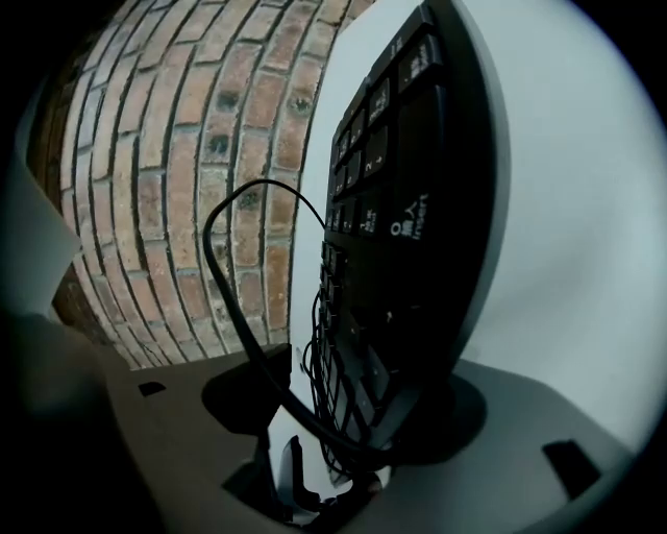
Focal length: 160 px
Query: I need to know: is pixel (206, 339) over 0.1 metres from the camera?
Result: yes
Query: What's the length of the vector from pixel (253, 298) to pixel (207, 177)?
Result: Straight line: 0.282 metres.
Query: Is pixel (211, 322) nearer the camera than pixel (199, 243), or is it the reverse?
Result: Pixel (199, 243) is closest.
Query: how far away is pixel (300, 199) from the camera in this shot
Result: 0.315 metres or so.
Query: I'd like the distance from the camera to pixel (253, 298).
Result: Approximately 0.366 metres.
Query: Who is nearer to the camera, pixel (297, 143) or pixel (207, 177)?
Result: Pretty sure it's pixel (207, 177).
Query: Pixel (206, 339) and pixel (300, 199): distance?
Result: Roughly 0.438 metres.
